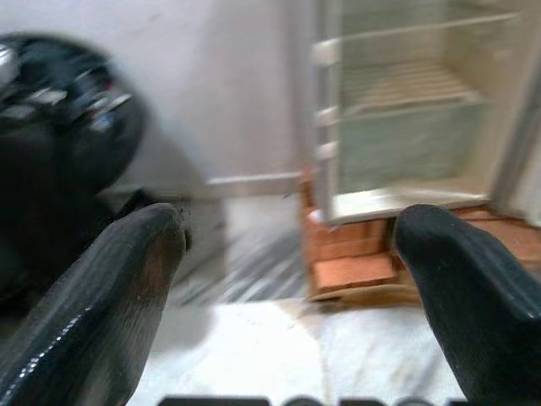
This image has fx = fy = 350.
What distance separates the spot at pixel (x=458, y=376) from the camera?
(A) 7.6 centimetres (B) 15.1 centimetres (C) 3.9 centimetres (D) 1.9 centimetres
A
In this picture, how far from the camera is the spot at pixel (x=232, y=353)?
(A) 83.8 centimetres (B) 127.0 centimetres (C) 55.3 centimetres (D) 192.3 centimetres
A
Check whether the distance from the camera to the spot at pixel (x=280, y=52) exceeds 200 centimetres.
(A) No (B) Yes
A
